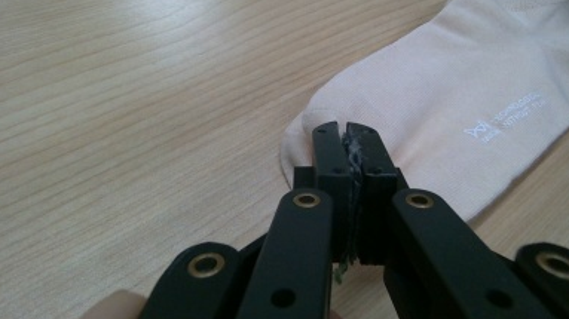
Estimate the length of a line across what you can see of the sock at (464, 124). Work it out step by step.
Real size ~ 8.5 cm
Edges: (404, 37), (507, 186)
Apparent size = sqrt((507 - 404)**2 + (186 - 37)**2) = 181 px
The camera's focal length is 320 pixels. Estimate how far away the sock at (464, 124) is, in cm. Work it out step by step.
Depth = focal length * real size / apparent size = 320 * 8.5 / 181 = 15.0 cm
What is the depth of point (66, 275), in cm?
10.2
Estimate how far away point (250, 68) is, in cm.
15.3
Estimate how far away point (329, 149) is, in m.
0.091
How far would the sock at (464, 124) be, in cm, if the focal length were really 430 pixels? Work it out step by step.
Depth = focal length * real size / apparent size = 430 * 8.5 / 181 = 20.2 cm
